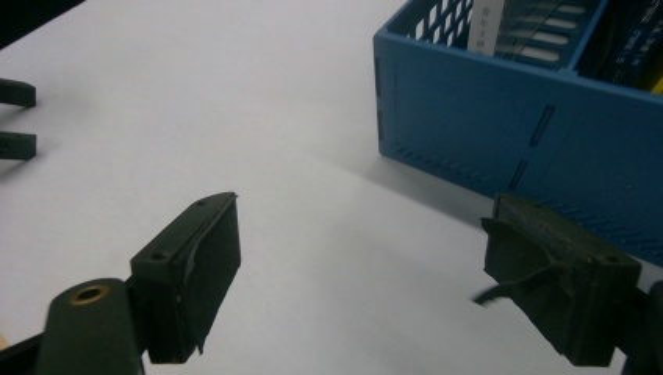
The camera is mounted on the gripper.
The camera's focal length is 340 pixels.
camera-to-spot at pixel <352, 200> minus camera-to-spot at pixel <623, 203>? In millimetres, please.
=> Roughly 64 millimetres.
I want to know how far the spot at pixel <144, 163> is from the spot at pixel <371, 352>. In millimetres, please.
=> Roughly 221 millimetres.
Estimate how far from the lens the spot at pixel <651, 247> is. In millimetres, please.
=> Roughly 162 millimetres.
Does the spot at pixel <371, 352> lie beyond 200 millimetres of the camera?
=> Nope.
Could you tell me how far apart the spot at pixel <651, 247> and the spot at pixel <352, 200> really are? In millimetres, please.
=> Roughly 152 millimetres.
